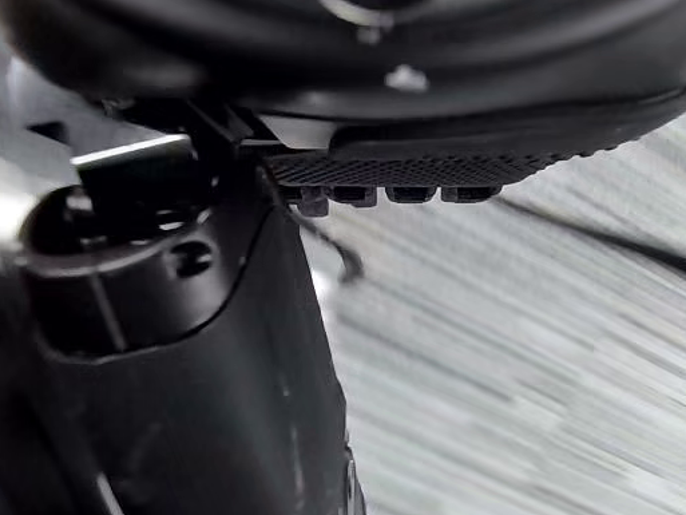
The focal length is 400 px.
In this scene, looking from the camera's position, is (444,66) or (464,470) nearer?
(444,66)

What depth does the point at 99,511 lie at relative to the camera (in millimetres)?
46

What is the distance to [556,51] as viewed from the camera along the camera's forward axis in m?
0.04

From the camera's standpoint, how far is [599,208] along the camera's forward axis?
600 millimetres

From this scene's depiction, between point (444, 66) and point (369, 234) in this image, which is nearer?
point (444, 66)

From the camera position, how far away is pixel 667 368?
2.034 ft

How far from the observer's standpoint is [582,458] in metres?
0.62

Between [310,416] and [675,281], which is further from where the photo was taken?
[675,281]

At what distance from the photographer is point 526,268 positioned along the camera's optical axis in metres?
0.60

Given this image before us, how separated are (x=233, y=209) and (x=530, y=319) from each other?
0.64m

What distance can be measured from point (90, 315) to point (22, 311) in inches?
0.41

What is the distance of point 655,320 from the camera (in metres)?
0.61

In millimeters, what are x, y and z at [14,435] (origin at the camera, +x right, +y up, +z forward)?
(-37, -20, 44)

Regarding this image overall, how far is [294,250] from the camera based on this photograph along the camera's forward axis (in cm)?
5.6

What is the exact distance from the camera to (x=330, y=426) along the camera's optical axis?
5.8 cm

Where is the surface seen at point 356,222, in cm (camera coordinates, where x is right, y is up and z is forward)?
(2.0, 4.9, 58.6)

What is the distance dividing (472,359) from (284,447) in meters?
0.60

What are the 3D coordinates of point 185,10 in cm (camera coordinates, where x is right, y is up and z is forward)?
(-1.4, 2.1, 3.7)

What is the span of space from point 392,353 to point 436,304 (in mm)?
99

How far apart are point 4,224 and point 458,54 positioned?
8.7 centimetres

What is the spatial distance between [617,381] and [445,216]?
377 millimetres
